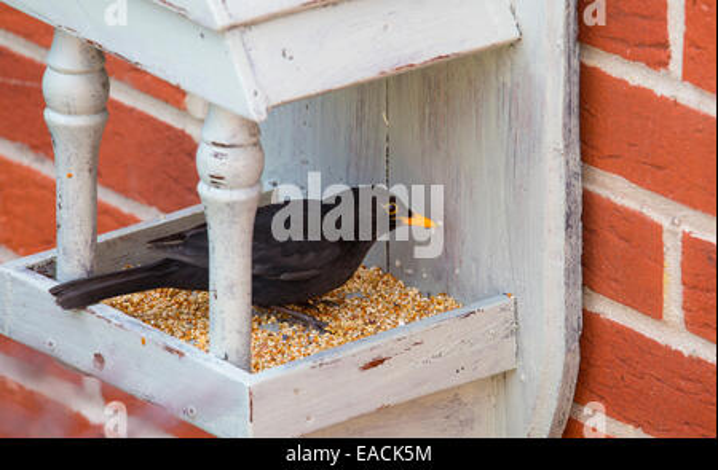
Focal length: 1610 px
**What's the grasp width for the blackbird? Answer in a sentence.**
The real-world width of the blackbird is close to 2.4 inches.

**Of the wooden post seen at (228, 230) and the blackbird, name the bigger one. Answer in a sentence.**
Setting the wooden post seen at (228, 230) against the blackbird, the bigger one is the blackbird.

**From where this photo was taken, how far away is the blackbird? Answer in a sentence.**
The blackbird is at a depth of 40.1 inches.

